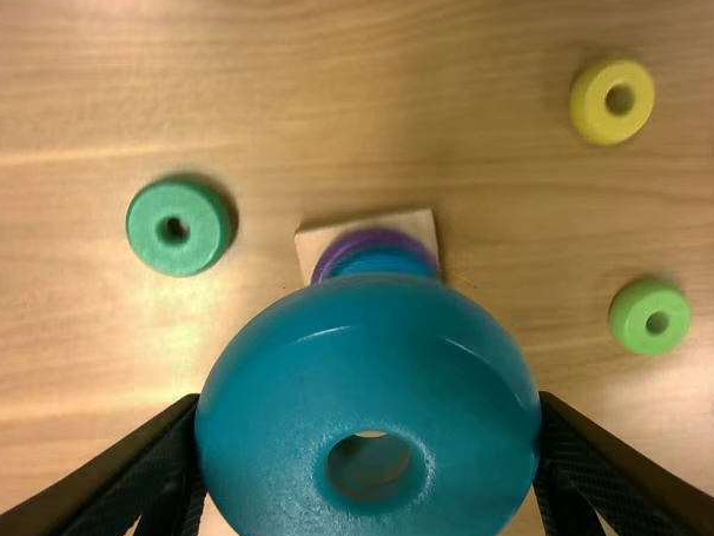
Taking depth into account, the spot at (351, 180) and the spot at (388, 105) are 2in apart.
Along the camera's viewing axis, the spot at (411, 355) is 3in out.
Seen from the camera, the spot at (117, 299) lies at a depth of 12in.
